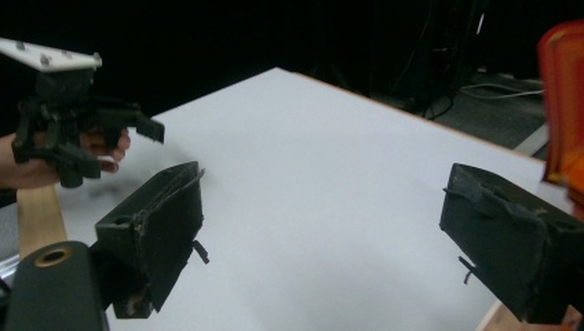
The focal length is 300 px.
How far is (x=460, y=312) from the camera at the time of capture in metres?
0.247

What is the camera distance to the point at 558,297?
0.211ft

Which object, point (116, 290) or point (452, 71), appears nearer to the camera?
point (116, 290)

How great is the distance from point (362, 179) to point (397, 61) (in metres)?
1.328

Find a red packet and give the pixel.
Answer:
[565,104]

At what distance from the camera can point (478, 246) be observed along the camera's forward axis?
0.081 meters

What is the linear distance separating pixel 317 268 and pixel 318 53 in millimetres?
1479

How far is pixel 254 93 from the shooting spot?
629mm

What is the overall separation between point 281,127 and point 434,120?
54.13 inches

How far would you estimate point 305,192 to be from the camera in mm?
379

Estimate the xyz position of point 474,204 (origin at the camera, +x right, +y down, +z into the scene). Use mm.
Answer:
(50, 11, 81)

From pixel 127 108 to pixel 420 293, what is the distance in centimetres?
37.9

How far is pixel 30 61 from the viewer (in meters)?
0.289

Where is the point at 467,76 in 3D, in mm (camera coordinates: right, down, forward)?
(1109, -556, 1871)

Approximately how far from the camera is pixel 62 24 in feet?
3.066

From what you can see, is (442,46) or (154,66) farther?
(442,46)

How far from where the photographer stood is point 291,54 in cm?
160.7

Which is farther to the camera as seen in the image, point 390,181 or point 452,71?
point 452,71
